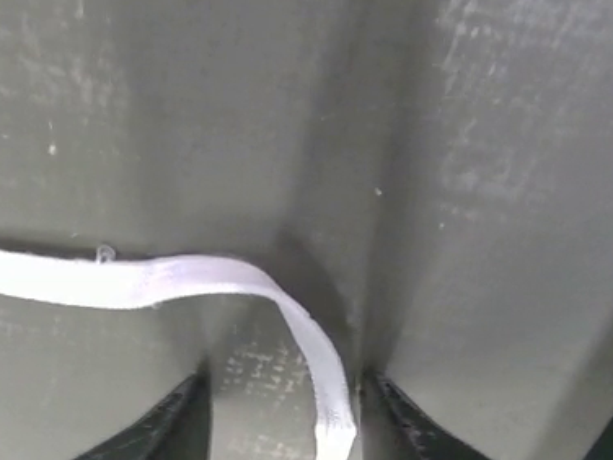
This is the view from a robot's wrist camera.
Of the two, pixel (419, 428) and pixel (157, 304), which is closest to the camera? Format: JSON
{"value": "pixel (419, 428)"}

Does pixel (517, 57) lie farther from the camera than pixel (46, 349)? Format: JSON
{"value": false}

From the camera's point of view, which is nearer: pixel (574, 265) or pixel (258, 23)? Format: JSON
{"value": "pixel (258, 23)"}

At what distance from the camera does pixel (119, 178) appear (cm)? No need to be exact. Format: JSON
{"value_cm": 12}

